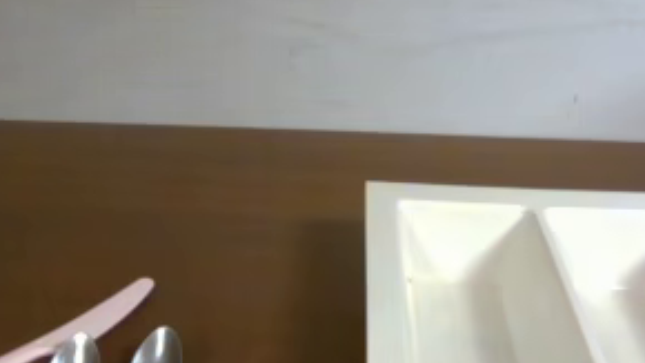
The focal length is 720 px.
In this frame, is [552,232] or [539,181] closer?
[552,232]

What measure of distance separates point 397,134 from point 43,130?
0.307m

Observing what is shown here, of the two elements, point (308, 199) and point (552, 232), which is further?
point (308, 199)

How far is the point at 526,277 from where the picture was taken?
0.413 meters

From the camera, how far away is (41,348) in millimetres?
360

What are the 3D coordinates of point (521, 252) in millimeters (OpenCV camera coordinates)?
(109, 41, 420)

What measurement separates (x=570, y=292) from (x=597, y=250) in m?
0.087

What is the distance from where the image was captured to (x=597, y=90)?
60.1cm

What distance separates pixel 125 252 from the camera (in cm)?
45.2

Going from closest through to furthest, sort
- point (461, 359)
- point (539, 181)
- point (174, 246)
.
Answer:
1. point (461, 359)
2. point (174, 246)
3. point (539, 181)

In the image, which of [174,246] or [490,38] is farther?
[490,38]

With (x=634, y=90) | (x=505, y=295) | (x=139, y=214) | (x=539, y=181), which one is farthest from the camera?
(x=634, y=90)

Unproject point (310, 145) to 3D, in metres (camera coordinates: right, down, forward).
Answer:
(-0.012, -0.028, 0.600)

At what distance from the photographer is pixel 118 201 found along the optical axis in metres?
0.509

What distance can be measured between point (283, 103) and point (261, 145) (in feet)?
0.142

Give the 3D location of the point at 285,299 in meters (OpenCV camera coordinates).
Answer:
(-0.022, 0.068, 0.412)

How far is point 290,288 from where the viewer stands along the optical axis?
42.4cm

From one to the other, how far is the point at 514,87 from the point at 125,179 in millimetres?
312

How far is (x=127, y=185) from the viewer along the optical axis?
53.0 cm

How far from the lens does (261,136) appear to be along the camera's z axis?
0.613 metres

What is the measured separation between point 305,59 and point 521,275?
0.267 meters

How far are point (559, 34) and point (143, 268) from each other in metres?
0.359

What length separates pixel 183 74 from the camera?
610 mm
